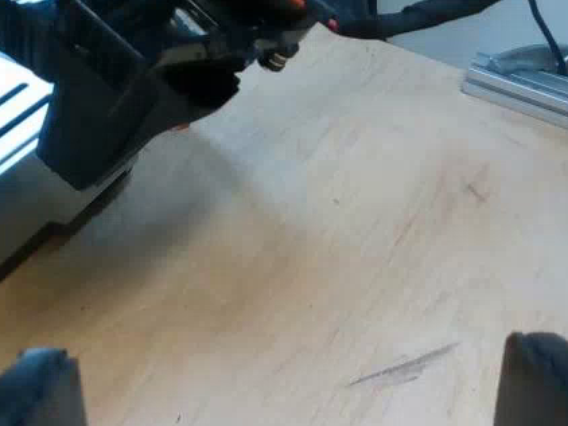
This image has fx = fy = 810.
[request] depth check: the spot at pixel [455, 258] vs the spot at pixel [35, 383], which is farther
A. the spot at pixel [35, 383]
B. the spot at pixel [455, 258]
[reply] B.
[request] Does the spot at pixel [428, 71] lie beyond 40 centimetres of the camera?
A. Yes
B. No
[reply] A.
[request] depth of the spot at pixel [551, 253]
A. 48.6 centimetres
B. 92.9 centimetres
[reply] A.
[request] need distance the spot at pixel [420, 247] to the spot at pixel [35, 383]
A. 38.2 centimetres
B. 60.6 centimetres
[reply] A.
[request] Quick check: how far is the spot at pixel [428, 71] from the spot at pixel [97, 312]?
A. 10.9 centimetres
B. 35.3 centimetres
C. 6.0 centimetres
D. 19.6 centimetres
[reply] B.
